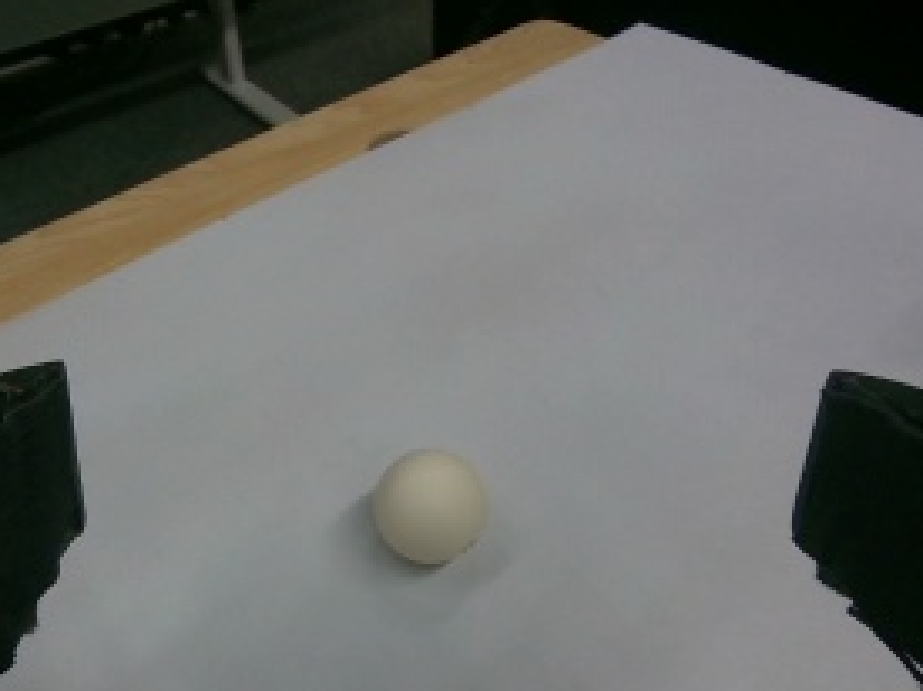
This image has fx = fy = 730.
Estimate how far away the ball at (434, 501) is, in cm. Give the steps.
Physical size ≈ 4.1 cm
Edges: (385, 550), (469, 467)
Apparent size = √((469 − 385)² + (550 − 467)²) = 118 px
Depth = focal length × physical size / apparent size = 730 × 4.1 / 118 = 25.4 cm
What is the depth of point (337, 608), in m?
0.255
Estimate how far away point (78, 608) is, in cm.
25.8
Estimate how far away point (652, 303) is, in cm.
36.0
